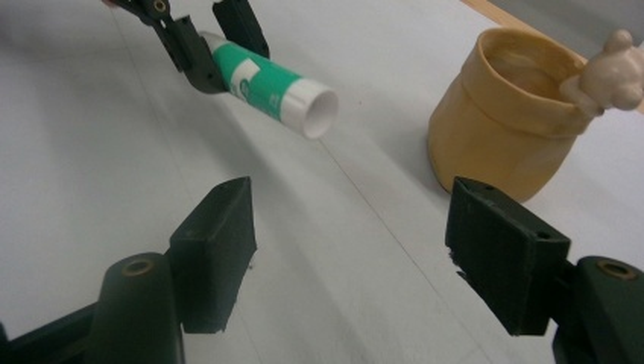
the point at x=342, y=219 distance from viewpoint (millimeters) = 193
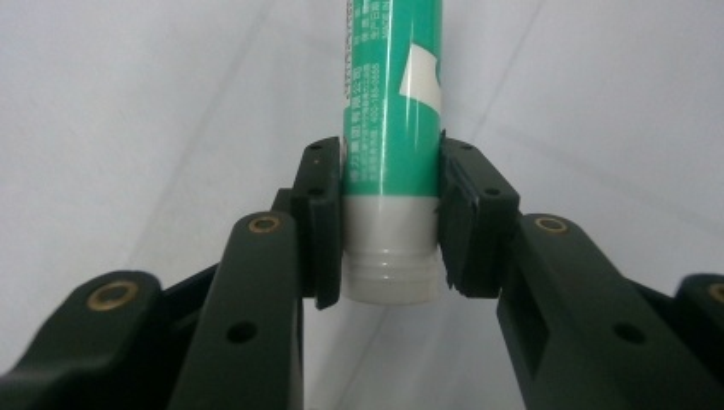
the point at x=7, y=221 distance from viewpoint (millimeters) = 146
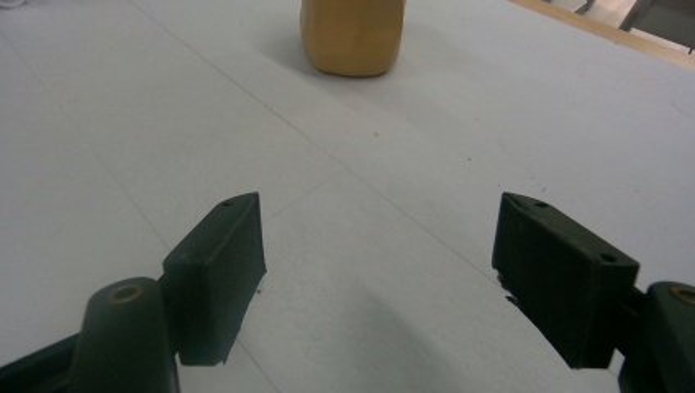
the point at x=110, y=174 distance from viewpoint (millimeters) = 178
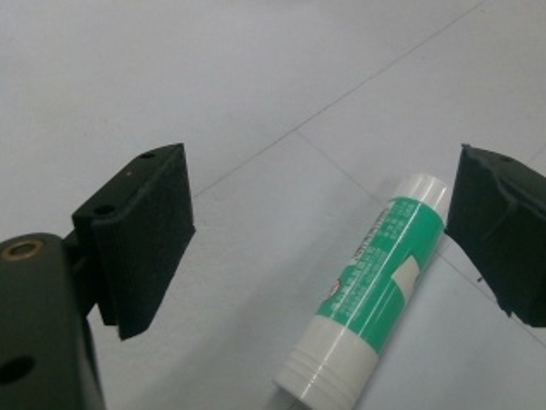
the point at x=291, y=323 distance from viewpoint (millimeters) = 140
